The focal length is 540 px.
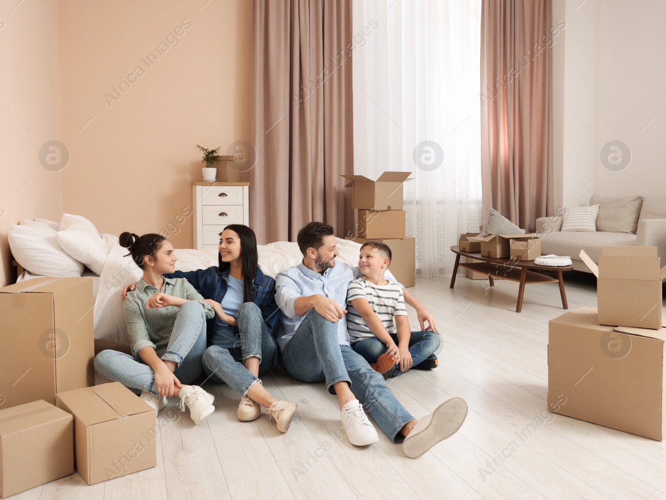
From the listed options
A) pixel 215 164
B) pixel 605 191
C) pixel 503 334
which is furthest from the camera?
pixel 605 191

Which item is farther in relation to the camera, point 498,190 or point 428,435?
point 498,190

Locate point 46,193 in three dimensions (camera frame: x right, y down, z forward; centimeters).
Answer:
(-181, -36, 338)

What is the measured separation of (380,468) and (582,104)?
485 cm

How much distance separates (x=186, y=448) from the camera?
5.31 ft

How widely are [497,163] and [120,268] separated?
12.9 ft

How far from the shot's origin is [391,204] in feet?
14.5

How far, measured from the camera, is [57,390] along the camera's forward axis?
5.41 ft

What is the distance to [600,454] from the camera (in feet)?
5.10

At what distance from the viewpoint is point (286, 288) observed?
207 cm

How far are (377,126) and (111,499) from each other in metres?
4.07

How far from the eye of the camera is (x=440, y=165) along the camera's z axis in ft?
16.6

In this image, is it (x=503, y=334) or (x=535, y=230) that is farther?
(x=535, y=230)

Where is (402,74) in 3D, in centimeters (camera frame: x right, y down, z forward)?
(63, -160, 490)

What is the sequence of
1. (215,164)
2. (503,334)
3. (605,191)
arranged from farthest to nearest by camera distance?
(605,191), (215,164), (503,334)

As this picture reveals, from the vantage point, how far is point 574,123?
523 centimetres

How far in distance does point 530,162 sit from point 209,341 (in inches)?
165

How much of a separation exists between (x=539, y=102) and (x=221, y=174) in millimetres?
3183

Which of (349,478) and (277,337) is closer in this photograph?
(349,478)

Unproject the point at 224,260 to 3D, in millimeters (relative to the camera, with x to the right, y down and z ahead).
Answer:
(-436, 43, 2162)

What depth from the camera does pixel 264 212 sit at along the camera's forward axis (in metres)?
4.60

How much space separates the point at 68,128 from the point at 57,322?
2.96 meters

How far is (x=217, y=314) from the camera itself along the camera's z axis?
204 cm
